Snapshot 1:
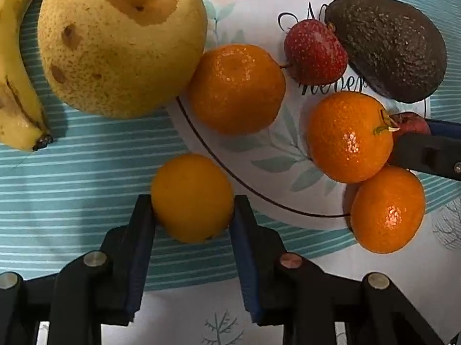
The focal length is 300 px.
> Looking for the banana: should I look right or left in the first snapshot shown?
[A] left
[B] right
[A]
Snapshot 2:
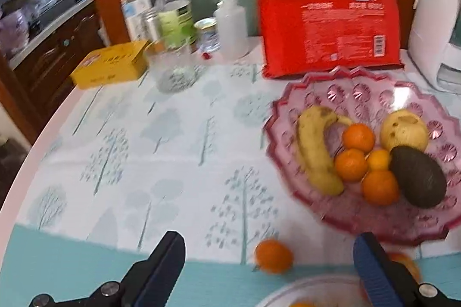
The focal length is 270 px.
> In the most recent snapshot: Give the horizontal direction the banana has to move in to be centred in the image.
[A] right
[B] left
[B]
